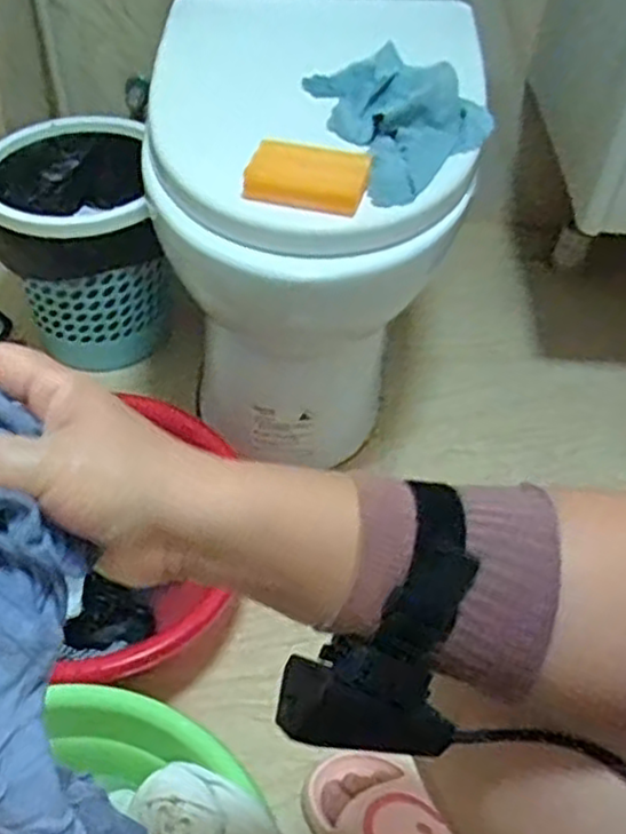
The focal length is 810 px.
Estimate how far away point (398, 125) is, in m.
0.767
